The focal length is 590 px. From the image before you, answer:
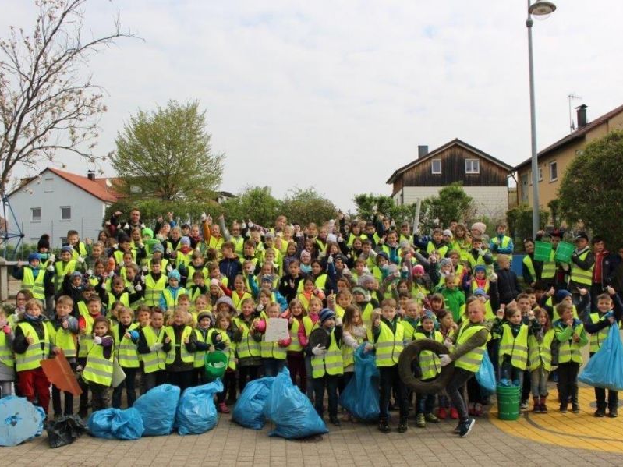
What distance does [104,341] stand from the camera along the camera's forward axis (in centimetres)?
730

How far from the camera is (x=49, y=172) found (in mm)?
52897

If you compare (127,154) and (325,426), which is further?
(127,154)

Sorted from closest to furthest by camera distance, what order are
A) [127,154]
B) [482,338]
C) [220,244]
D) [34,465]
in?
1. [34,465]
2. [482,338]
3. [220,244]
4. [127,154]

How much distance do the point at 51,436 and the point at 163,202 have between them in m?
33.5

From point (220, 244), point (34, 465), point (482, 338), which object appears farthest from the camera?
point (220, 244)

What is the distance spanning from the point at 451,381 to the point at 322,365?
5.15 feet

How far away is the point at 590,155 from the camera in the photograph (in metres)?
12.6

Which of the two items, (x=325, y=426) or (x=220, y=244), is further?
(x=220, y=244)

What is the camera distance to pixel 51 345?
7.52 metres

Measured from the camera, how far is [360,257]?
1045 centimetres

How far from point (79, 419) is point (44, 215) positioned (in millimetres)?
50914

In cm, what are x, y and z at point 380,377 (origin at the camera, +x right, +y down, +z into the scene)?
(85, 177, 729)

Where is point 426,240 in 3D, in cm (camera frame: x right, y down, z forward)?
(233, 14, 1212)

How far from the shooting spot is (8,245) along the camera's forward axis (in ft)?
65.7

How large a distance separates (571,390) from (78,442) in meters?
6.23

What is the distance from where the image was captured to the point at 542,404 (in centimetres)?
793

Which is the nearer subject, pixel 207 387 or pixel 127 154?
pixel 207 387

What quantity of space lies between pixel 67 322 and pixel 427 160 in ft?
127

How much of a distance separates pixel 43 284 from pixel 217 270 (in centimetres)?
301

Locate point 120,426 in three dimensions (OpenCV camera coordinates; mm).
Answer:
(-2146, 2173, 6659)

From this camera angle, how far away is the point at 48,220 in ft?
173

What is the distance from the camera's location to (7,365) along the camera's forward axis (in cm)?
732
